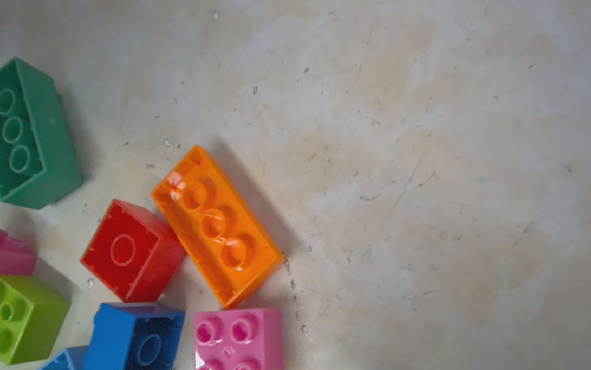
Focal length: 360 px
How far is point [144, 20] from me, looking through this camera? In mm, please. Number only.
219

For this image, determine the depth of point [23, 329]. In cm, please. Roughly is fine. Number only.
18

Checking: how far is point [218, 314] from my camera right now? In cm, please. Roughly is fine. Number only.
14

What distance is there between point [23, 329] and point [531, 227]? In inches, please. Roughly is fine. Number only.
9

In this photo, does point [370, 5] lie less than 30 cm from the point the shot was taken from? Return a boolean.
true

